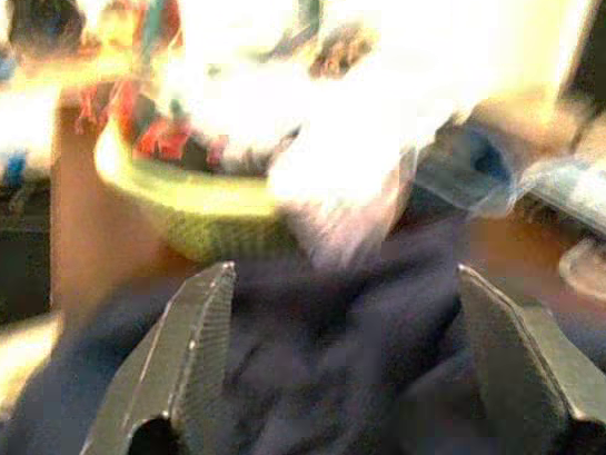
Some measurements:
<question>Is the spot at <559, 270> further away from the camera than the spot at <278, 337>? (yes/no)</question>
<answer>yes</answer>
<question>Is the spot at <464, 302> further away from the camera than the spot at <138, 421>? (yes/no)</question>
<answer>yes</answer>
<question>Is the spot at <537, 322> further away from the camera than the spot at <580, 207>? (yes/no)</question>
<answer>no</answer>
